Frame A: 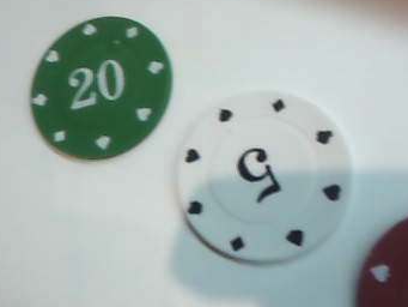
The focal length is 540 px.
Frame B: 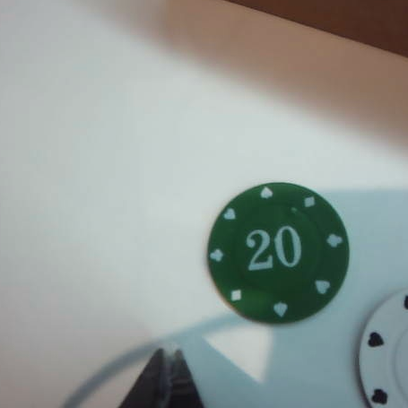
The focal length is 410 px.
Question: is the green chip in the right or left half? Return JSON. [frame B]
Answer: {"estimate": "right"}

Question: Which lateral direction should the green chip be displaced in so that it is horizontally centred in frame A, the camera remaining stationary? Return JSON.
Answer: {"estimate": "right"}

